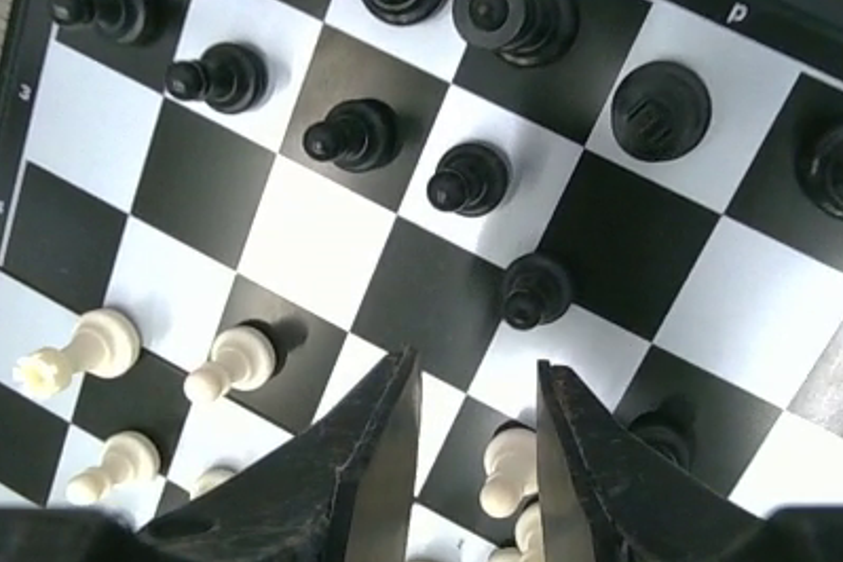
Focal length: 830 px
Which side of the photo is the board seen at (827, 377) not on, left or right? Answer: left
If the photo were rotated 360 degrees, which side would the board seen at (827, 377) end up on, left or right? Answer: right
